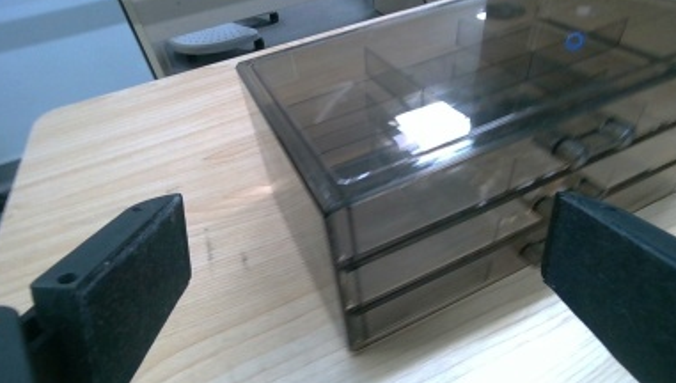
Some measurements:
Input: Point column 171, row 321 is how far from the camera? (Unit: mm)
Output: 214
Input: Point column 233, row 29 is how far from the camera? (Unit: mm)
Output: 1807
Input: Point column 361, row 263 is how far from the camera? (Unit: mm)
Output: 150
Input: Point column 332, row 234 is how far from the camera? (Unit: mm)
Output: 131
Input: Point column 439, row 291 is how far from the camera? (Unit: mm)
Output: 193
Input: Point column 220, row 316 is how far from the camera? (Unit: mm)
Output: 215
